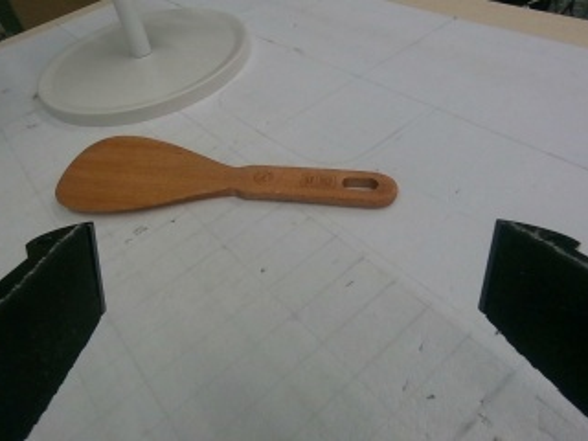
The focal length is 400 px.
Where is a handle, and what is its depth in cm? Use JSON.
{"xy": [316, 186], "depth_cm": 23.2}
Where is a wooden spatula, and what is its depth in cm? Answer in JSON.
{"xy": [133, 173], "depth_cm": 27.2}
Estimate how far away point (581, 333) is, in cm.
6.8
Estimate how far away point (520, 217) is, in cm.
20.6
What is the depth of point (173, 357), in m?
0.185
